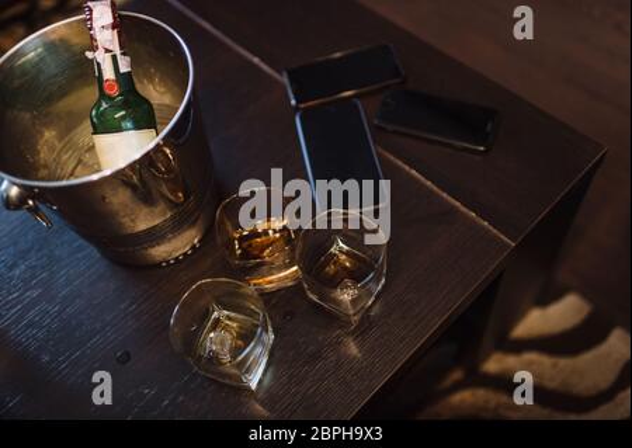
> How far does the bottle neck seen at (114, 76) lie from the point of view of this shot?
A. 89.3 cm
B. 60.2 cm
A
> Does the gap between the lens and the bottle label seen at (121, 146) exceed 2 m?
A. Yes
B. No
B
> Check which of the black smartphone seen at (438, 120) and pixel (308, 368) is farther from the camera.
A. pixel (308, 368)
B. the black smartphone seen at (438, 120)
B
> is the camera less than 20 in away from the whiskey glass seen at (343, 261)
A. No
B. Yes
A
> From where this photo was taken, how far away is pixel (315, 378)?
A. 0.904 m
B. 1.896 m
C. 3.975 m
A
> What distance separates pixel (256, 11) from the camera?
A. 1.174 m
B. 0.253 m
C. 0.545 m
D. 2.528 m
A
